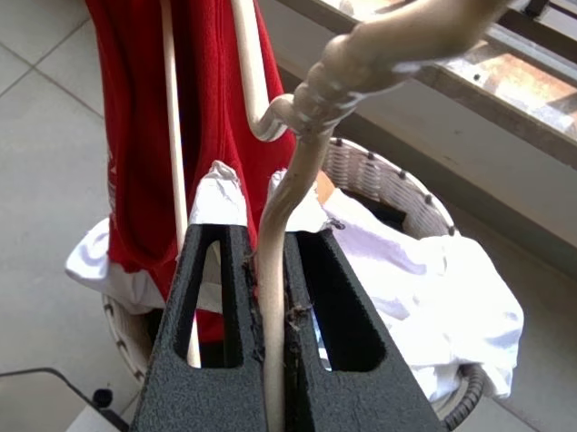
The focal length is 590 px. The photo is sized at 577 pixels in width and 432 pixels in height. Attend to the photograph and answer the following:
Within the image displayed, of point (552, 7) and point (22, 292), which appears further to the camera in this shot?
point (22, 292)

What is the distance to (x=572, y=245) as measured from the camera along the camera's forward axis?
0.95 meters

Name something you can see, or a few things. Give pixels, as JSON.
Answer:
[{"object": "hanger", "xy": [298, 108]}]

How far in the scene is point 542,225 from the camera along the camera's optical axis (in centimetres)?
95.9

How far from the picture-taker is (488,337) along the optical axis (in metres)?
0.57

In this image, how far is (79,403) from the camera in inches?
24.95

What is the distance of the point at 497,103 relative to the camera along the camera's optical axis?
807 mm

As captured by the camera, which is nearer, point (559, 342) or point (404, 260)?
point (404, 260)

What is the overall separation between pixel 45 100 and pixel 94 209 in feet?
0.88

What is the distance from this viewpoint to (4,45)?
1.16 meters

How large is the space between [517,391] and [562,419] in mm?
66

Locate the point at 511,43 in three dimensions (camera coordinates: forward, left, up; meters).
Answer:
(0.833, -0.292, 0.232)

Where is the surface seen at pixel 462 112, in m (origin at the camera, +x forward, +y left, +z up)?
(0.873, -0.240, 0.146)

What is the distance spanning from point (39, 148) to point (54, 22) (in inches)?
12.32

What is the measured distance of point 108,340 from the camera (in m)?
0.91

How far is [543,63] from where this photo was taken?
82.2cm

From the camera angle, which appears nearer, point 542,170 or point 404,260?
point 404,260
